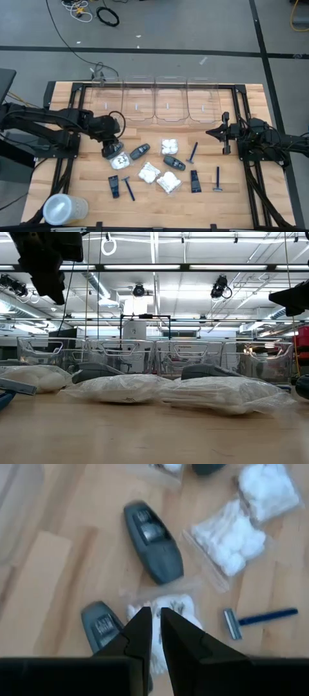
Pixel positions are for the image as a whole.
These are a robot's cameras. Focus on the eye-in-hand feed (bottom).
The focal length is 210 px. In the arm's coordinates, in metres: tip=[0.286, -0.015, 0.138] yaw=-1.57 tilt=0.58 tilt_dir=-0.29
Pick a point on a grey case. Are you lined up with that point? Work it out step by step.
Grey case: pixel (99, 625)
Spot straight below the gripper: (124, 621)
Gap right in the image ≈ -0.029 m
Gap up in the image ≈ -0.004 m
Image right, in the arm's axes = (cos(yaw), sin(yaw)) = (cos(-1.57), sin(-1.57)) = (0.001, -1.000)
Image up, in the arm's axes = (-sin(yaw), cos(yaw)) = (1.000, 0.001)
Move = gap right · image right + gap up · image up = -0.029 · (0.001, -1.000) + (-0.004) · (1.000, 0.001) = (-0.004, 0.029) m
Target = tip + move = (0.286, -0.015) + (-0.004, 0.029) = (0.282, 0.014) m
Distance to move = √((-0.004)² + 0.029²) = 0.029 m
Lined up (within 0.02 m)? 0.029 ≥ 0.02, so no
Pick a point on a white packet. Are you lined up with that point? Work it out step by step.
White packet: pixel (178, 604)
Spot straight below the gripper: (124, 621)
Gap right in the image ≈ 0.058 m
Gap up in the image ≈ 0.018 m
Image right, in the arm's axes = (cos(yaw), sin(yaw)) = (cos(-1.57), sin(-1.57)) = (0.001, -1.000)
Image up, in the arm's axes = (-sin(yaw), cos(yaw)) = (1.000, 0.001)
Move = gap right · image right + gap up · image up = 0.058 · (0.001, -1.000) + 0.018 · (1.000, 0.001) = (0.018, -0.058) m
Target = tip + move = (0.286, -0.015) + (0.018, -0.058) = (0.304, -0.073) m
Distance to move = √(0.018² + (-0.058)²) = 0.061 m
Lined up (within 0.02 m)? 0.061 ≥ 0.02, so no
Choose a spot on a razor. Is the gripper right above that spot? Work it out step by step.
Razor: pixel (259, 618)
Spot straight below the gripper: (124, 621)
Gap right in the image ≈ 0.183 m
Gap up in the image ≈ 0.003 m
Image right, in the arm's axes = (cos(yaw), sin(yaw)) = (cos(-1.57), sin(-1.57)) = (0.001, -1.000)
Image up, in the arm's axes = (-sin(yaw), cos(yaw)) = (1.000, 0.001)
Move = gap right · image right + gap up · image up = 0.183 · (0.001, -1.000) + 0.003 · (1.000, 0.001) = (0.003, -0.183) m
Target = tip + move = (0.286, -0.015) + (0.003, -0.183) = (0.289, -0.198) m
Distance to move = √(0.003² + (-0.183)²) = 0.183 m
Lined up (within 0.02 m)? 0.183 ≥ 0.02, so no
